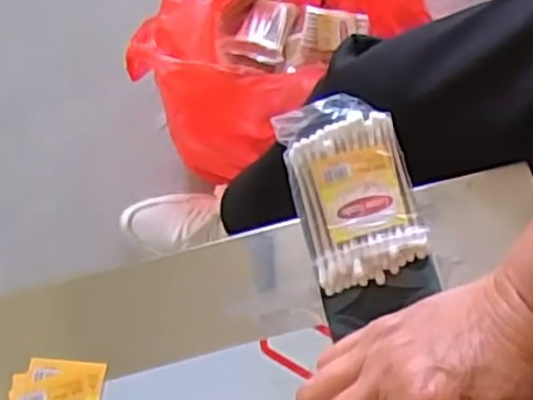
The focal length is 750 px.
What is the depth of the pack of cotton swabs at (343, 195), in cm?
39.4
